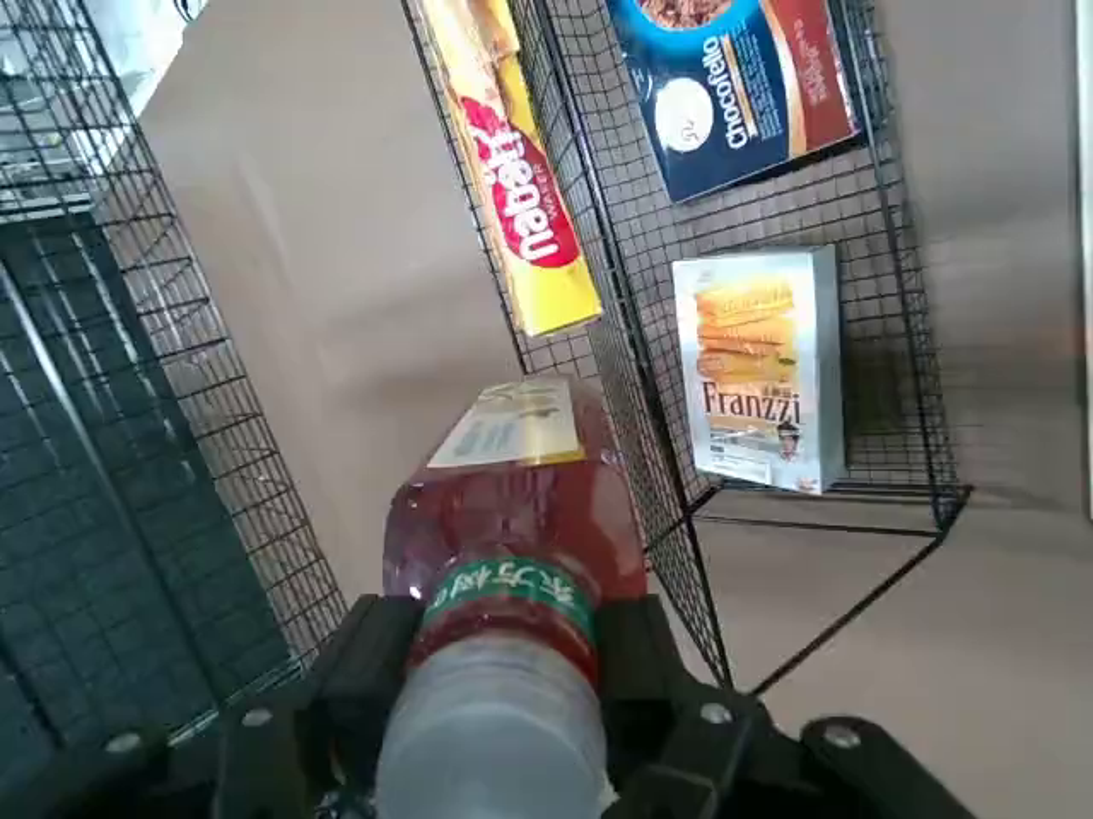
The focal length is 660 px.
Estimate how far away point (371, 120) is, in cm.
68.0
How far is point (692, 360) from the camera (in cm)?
46.1
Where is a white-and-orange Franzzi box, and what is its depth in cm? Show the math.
Position in the image: (760, 365)
Edge pixels: (753, 252), (767, 485)
Size in pixels = √((767 − 753)² + (485 − 252)²) = 233 px
True size ≈ 15.8 cm
Distance = focal length × true size / size in pixels = 660 × 15.8 / 233 = 44.8 cm
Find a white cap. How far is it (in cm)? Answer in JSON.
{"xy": [487, 743], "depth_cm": 9.7}
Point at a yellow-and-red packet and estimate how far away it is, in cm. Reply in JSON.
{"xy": [509, 180], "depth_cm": 28.4}
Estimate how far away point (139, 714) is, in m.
1.475
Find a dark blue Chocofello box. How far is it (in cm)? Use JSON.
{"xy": [735, 77], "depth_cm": 35.9}
